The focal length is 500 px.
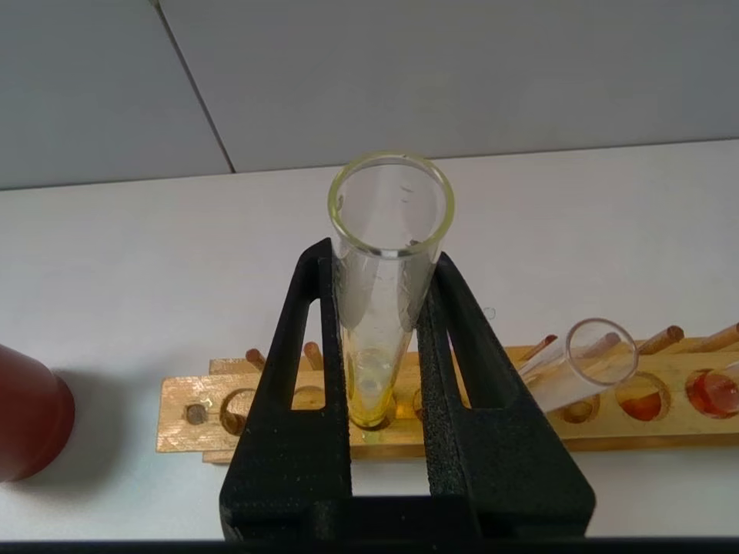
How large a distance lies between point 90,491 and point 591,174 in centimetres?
40.8

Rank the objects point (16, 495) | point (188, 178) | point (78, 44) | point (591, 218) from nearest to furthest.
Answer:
point (78, 44) < point (16, 495) < point (591, 218) < point (188, 178)

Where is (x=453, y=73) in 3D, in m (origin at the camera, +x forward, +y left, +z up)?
(0.313, -0.052, 0.127)

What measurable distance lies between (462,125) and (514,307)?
5.24 inches

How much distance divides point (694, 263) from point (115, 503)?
0.41m

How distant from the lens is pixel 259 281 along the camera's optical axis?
0.35m

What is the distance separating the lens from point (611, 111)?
35.3 centimetres

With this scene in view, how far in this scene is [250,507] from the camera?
0.07 meters

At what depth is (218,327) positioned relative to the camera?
13.45 inches

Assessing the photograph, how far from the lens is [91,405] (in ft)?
1.05

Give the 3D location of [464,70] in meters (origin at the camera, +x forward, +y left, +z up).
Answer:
(0.312, -0.058, 0.128)

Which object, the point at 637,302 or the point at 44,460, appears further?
the point at 637,302

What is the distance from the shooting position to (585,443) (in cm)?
28.8

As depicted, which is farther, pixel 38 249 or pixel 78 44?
pixel 38 249

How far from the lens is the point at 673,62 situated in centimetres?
31.6

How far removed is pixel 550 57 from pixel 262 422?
302mm

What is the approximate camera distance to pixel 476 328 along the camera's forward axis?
0.330ft

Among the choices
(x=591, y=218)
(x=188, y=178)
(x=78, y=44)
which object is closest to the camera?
(x=78, y=44)

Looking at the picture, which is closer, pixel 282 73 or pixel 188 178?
pixel 282 73

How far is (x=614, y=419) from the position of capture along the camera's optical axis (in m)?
0.23

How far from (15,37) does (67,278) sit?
171mm

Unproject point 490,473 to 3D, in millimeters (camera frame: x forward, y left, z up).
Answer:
(73, -17, -28)

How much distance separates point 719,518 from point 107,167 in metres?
0.47
